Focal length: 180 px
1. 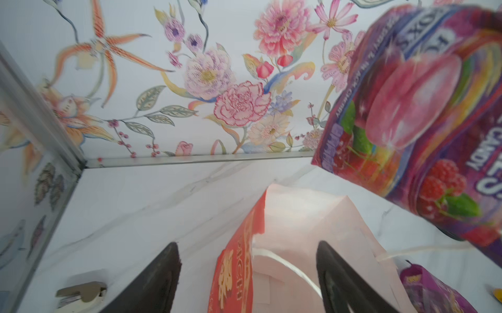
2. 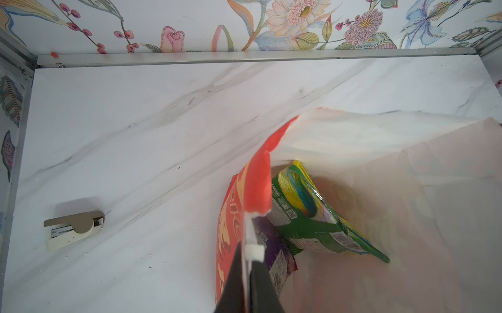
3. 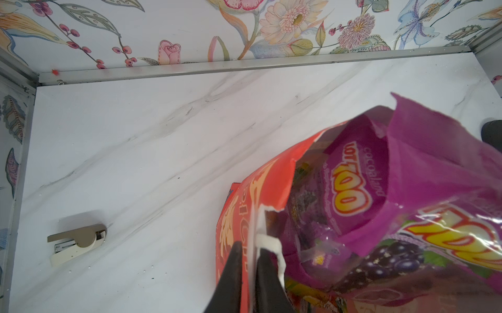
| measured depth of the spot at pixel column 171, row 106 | 349 mm |
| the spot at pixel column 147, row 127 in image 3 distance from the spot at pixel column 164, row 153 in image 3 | 60 mm |
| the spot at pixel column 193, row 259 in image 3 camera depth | 284 mm |
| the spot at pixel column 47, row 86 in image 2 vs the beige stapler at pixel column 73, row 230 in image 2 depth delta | 68 mm |
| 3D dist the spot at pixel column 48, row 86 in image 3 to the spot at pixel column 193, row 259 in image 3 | 403 mm |
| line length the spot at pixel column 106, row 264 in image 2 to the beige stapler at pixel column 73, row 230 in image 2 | 64 mm |
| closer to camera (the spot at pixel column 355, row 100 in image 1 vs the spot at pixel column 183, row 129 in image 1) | the spot at pixel column 355, row 100 in image 1 |
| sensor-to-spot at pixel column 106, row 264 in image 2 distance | 259 mm |
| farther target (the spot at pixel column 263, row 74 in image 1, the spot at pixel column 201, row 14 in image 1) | the spot at pixel column 263, row 74 in image 1 |
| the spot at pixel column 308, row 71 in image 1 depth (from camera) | 455 mm |
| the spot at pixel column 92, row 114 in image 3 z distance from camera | 325 mm |
